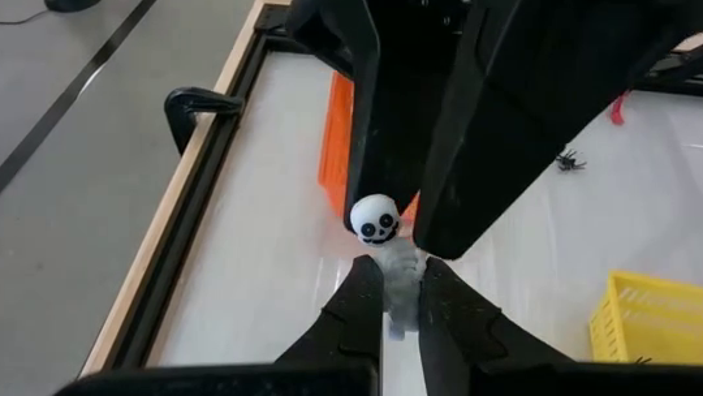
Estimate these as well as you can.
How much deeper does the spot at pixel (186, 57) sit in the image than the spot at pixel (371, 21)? Around 179.7 centimetres deeper.
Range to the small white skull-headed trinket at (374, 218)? That's 10.3 centimetres.
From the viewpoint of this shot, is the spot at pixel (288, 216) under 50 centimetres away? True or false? true
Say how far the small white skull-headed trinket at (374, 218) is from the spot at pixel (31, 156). About 184.3 centimetres.
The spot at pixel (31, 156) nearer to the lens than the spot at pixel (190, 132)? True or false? false
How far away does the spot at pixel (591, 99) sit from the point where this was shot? That's 9.1 centimetres.
